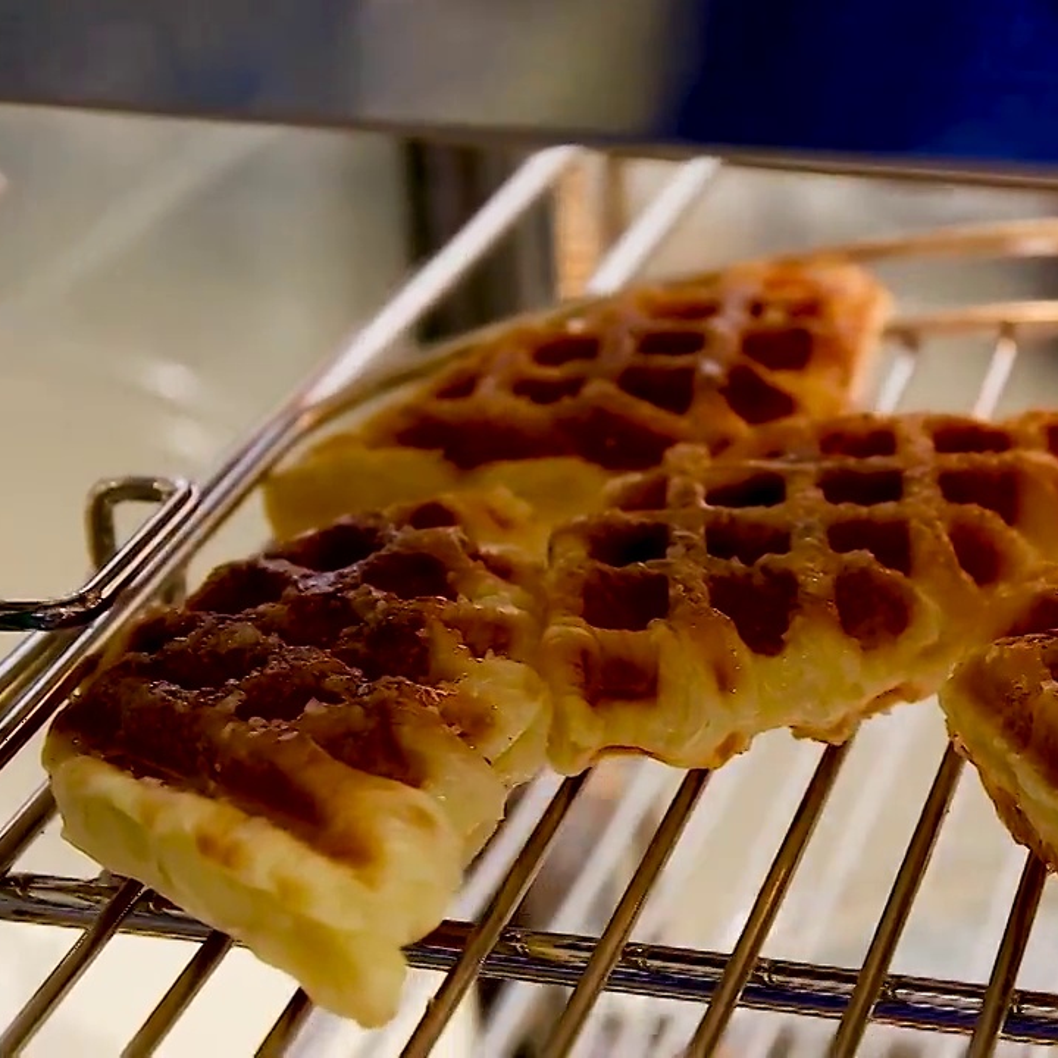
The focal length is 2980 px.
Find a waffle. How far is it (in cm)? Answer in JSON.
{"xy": [598, 394], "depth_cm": 51.7}
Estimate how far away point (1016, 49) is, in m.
0.365
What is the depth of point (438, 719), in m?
0.416
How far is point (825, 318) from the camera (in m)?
0.551
